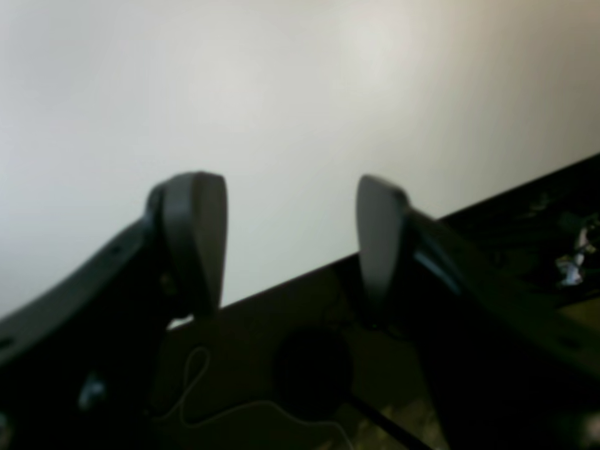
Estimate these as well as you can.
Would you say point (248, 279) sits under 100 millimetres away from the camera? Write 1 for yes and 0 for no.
0

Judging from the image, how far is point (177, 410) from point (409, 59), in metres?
about 0.885 metres

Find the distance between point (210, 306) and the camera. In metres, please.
about 0.090 metres

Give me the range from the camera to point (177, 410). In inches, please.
about 32.2 inches

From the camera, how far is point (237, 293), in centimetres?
about 20.7 centimetres

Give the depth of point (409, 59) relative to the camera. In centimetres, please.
about 28.3 centimetres

